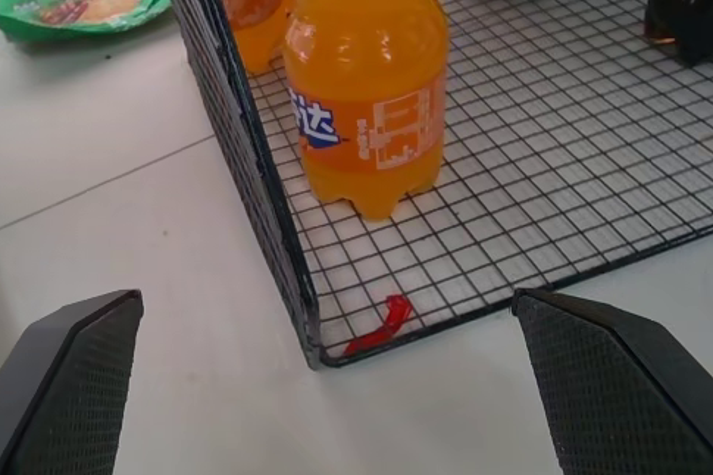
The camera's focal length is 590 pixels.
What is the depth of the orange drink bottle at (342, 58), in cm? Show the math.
True span: about 5.9 cm
Opposite edges: (284, 59), (447, 57)
Apparent span = sqrt((447 - 284)^2 + (59 - 57)^2) = 163 px
Depth = focal length * true span / apparent span = 590 * 5.9 / 163 = 21.4 cm
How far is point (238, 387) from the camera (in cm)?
21.5
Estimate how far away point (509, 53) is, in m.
0.325
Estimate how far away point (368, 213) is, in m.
0.257
